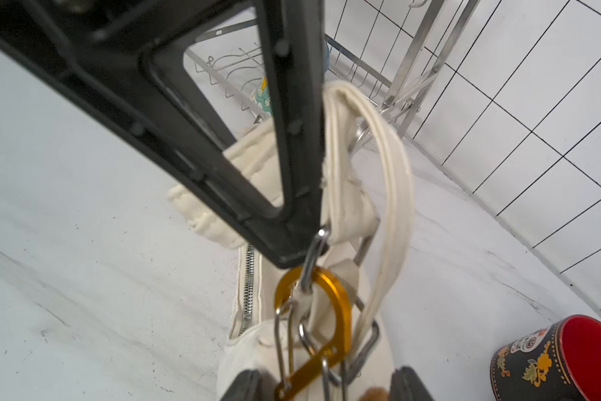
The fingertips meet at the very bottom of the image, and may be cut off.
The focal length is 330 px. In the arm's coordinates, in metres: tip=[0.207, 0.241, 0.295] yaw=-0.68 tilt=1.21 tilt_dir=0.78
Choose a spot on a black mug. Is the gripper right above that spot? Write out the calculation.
Black mug: at (573, 390)
Spot straight below the gripper: (328, 385)
Gap right in the image: about 0.294 m
Gap up in the image: about 0.060 m
Image right, in the arm's axes = (cos(yaw), sin(yaw)) = (cos(-0.68), sin(-0.68)) = (0.778, -0.629)
Image up, in the arm's axes = (-sin(yaw), cos(yaw)) = (0.629, 0.778)
Move = gap right * image right + gap up * image up = 0.294 * (0.778, -0.629) + 0.060 * (0.629, 0.778) = (0.266, -0.138) m
Target = tip + move = (0.207, 0.241) + (0.266, -0.138) = (0.473, 0.103) m
Length of the move = sqrt(0.266^2 + (-0.138)^2) = 0.300 m
Lined up (within 0.02 m)? 0.300 >= 0.02, so no
